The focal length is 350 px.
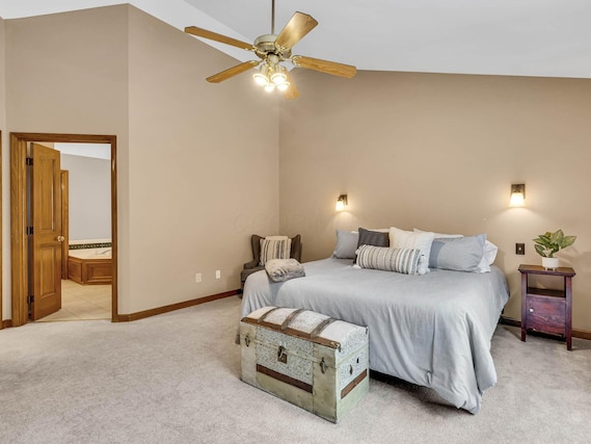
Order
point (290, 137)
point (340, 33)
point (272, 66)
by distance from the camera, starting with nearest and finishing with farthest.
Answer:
1. point (272, 66)
2. point (340, 33)
3. point (290, 137)

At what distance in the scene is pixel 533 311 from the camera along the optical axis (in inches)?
124

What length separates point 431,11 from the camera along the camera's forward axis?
106 inches

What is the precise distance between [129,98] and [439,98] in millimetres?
3459

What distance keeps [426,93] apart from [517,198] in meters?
1.57

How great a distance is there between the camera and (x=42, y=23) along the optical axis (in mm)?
3550

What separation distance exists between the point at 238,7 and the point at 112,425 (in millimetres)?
3703

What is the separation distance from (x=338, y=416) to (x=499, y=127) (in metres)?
3.31

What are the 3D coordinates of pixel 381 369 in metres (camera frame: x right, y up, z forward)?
(0.57, -0.97, 2.28)

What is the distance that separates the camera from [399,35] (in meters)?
3.18

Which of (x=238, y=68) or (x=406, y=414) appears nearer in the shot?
(x=406, y=414)

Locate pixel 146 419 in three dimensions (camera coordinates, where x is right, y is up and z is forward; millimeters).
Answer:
(-863, -1147, 2024)

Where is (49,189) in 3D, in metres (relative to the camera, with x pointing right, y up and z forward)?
(-2.87, 0.38, 4.07)

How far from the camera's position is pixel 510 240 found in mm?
3599

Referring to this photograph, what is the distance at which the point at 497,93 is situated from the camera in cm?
367

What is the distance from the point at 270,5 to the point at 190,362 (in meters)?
3.33

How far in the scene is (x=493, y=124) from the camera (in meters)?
3.69

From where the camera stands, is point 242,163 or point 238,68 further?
point 242,163

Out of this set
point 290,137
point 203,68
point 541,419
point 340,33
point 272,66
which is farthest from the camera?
point 290,137

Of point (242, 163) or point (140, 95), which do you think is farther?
point (242, 163)

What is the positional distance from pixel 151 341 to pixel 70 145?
591cm

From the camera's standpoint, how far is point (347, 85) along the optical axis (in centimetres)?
468

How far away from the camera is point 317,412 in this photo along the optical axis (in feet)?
6.68
